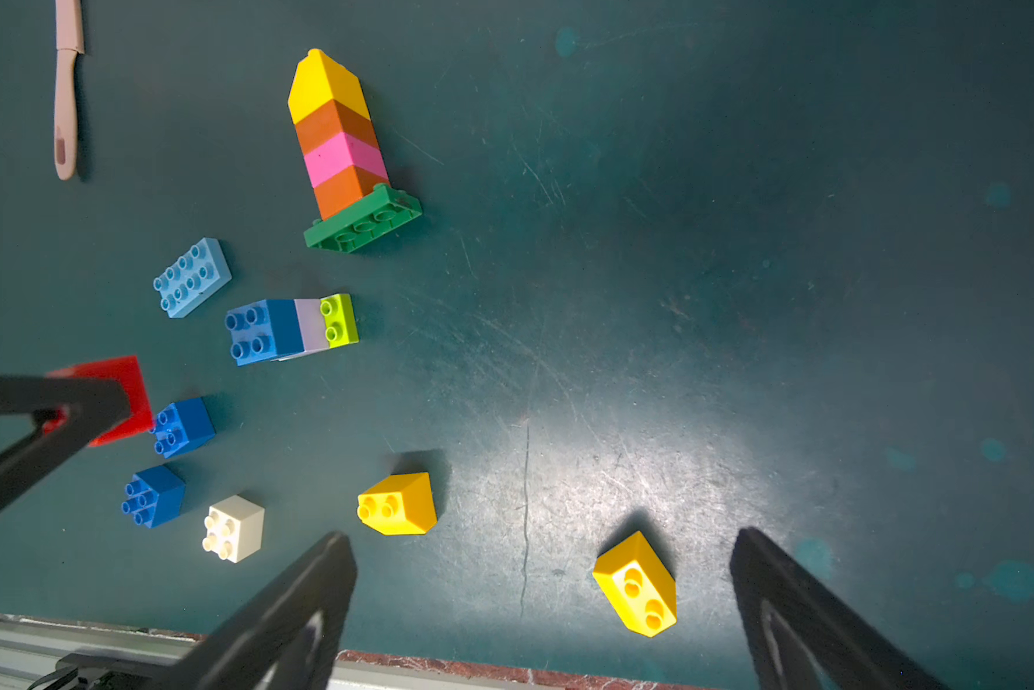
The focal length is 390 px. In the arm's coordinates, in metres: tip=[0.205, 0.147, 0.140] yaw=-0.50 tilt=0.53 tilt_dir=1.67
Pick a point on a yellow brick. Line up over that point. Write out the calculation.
Yellow brick: at (635, 586)
Spot straight below the gripper: (608, 423)
Offset right in the picture ≈ 0.017 m
Offset up in the picture ≈ -0.068 m
Picture right, in the arm's axes = (cos(yaw), sin(yaw)) = (cos(-0.50), sin(-0.50)) = (0.878, -0.479)
Picture up, in the arm's axes = (-sin(yaw), cos(yaw)) = (0.479, 0.878)
Move = offset right · picture right + offset up · picture up = 0.017 · (0.878, -0.479) + (-0.068) · (0.479, 0.878) = (-0.018, -0.068) m
Goal = tip + move = (0.205, 0.147) + (-0.018, -0.068) = (0.187, 0.079) m
Distance to move = √((-0.018)² + (-0.068)²) = 0.070 m
Already lined up (within 0.02 m)? 0.070 ≥ 0.02, so no
